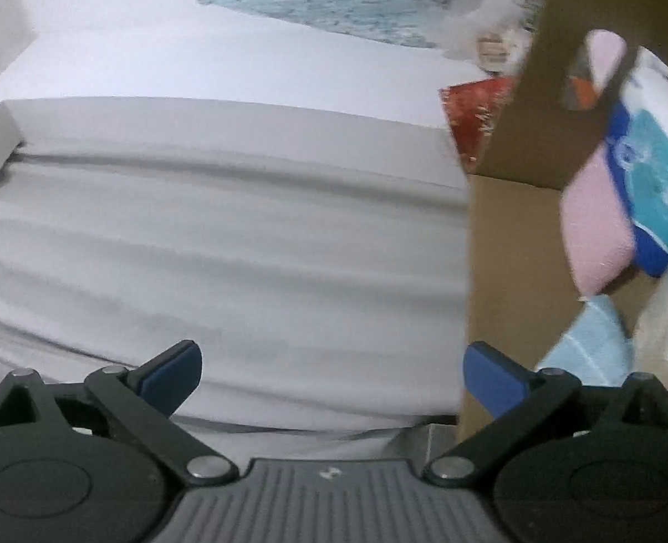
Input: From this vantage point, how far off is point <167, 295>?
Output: 1.4 metres
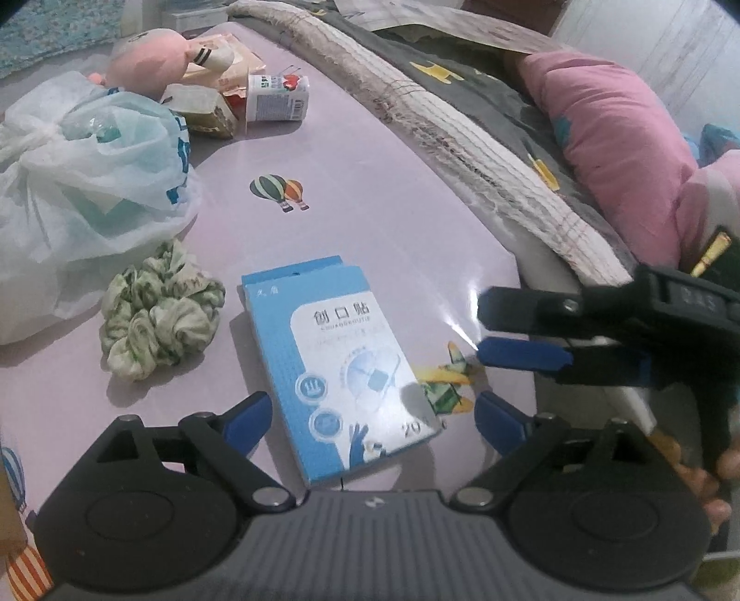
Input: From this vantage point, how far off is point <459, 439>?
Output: 0.2 metres
